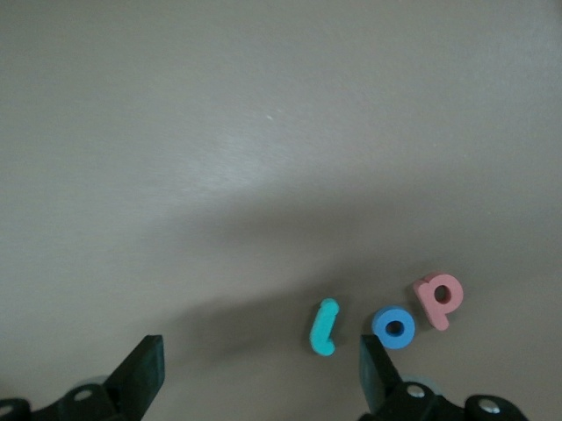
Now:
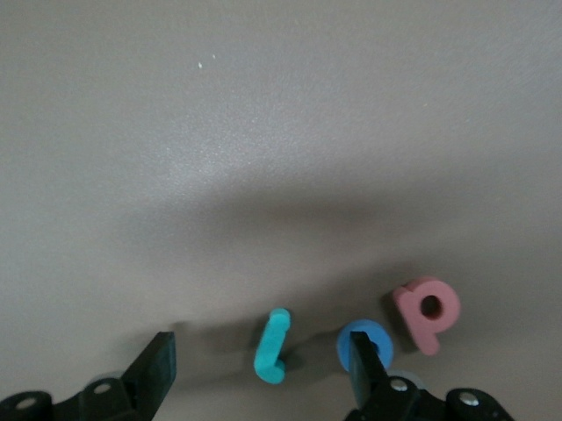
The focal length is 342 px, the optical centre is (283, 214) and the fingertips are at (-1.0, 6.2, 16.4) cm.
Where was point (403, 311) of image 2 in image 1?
[421, 298]
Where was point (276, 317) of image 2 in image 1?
[326, 306]
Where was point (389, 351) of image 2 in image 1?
[411, 328]
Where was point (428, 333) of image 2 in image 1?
[440, 314]
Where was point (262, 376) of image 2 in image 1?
[317, 349]
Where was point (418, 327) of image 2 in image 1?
[433, 310]
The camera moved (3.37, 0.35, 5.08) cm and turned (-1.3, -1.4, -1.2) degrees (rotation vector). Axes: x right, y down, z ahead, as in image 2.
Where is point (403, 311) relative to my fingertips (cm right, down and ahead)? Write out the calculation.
In image 1: (421, 298)
Lens distortion: small
Without the rotation = (421, 298) rotated by (1.3, 1.4, 1.2) degrees = (428, 294)
Shift in x = 428 - 403 = 25 px
Pixels from centre = 428 - 283 = 145 px
Depth = (focal length · move right - pixels from centre · move ahead) / shift = (342 · 3.37 - 145 · 5.08) / 25 = (1152.54 - 736.6) / 25 = 415.94 / 25 = 16.6 cm
Right of the camera = (x - centre x) · depth / focal length = (403 - 283) · 16.6 / 342 = 5.8 cm
Down from the camera = (y - centre y) · depth / focal length = (311 - 214) · 16.6 / 342 = 4.7 cm
From the fingertips = (right, down, depth) - fingertips = (5.8, 4.7, 16.6) - (-1.0, 6.2, 16.4) = (6.8, -1.5, 0.2) cm
If I closed now, would that point be between the fingertips? no
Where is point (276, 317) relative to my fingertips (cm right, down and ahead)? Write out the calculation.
In image 1: (326, 306)
Lens distortion: small
Without the rotation = (326, 306) rotated by (1.3, 1.4, 1.2) degrees = (332, 299)
Shift in x = 332 - 276 = 56 px
Pixels from centre = 332 - 283 = 49 px
Depth = (focal length · move right - pixels from centre · move ahead) / shift = (342 · 3.37 - 49 · 5.08) / 56 = (1152.54 - 248.92) / 56 = 903.62 / 56 = 16.1 cm
Right of the camera = (x - centre x) · depth / focal length = (276 - 283) · 16.1 / 342 = -0.3 cm
Down from the camera = (y - centre y) · depth / focal length = (317 - 214) · 16.1 / 342 = 4.8 cm
From the fingertips = (right, down, depth) - fingertips = (-0.3, 4.8, 16.1) - (-1.0, 6.2, 16.4) = (0.7, -1.4, -0.3) cm
If I closed now, would that point be between the fingertips? maybe
